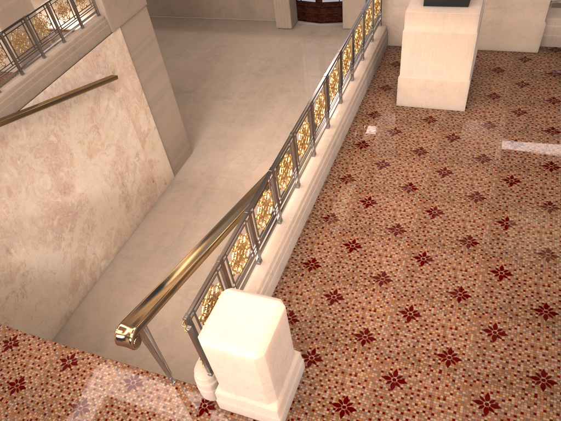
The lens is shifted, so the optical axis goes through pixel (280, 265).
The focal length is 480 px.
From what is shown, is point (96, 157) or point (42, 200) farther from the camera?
point (96, 157)

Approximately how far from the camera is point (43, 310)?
7.15 metres

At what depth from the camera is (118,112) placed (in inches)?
309

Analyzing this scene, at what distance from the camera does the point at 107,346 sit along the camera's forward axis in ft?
23.8

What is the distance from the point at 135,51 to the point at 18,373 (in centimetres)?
620

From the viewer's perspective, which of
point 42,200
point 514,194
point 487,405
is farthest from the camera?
point 42,200

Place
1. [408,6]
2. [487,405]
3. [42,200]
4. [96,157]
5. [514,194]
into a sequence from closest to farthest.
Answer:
1. [487,405]
2. [514,194]
3. [408,6]
4. [42,200]
5. [96,157]

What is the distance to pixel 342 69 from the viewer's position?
15.4 feet

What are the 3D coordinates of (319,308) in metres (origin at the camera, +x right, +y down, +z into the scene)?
(0.29, 0.32, 3.59)

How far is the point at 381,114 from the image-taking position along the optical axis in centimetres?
512

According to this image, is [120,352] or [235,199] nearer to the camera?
[120,352]

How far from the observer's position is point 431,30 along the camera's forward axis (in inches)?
178

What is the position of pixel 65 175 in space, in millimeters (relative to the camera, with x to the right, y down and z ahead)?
(-3143, -1326, 7055)

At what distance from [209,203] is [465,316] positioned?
6.47m

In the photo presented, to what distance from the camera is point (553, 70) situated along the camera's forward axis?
5251 millimetres

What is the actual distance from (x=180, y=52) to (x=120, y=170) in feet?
22.4

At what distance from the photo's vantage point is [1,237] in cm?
626

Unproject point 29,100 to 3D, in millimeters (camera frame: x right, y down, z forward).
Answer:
(-3261, -2157, 6280)

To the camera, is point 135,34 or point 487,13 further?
point 135,34

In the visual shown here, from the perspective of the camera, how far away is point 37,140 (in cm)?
649

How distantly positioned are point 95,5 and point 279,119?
4.50 metres

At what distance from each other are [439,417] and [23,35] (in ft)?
21.5

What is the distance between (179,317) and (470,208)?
4791 mm
